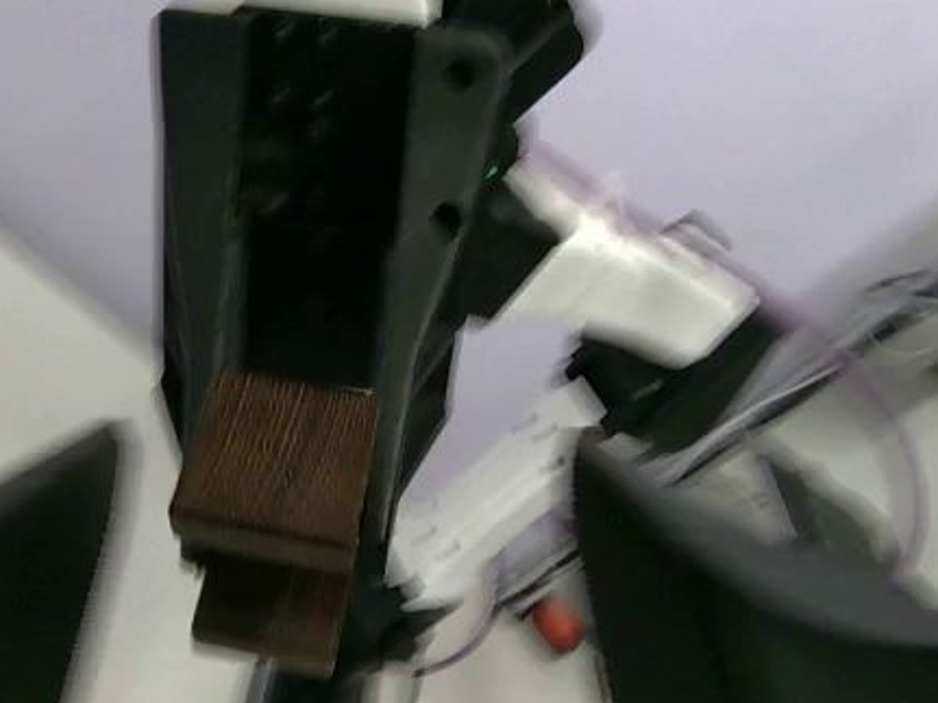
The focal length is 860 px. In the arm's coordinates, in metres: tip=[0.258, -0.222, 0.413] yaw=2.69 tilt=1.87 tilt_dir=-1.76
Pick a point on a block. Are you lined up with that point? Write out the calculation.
Block: pixel (281, 462)
Spot straight below the gripper: (339, 437)
Error right in the picture ~ -0.007 m
Error up in the picture ~ -0.008 m
Picture right, in the arm's axes = (cos(yaw), sin(yaw)) = (cos(2.69), sin(2.69)) = (-0.900, 0.436)
Picture up, in the arm's axes = (-sin(yaw), cos(yaw)) = (-0.436, -0.900)
Move = error right * picture right + error up * picture up = -0.007 * (-0.900, 0.436) + (-0.008) * (-0.436, -0.900) = (0.010, 0.004) m
Goal = tip + move = (0.258, -0.222) + (0.010, 0.004) = (0.268, -0.218) m
Length of the move = sqrt(0.010**2 + 0.004**2) = 0.011 m
Lined up (within 0.02 m)? 0.011 < 0.02, so yes
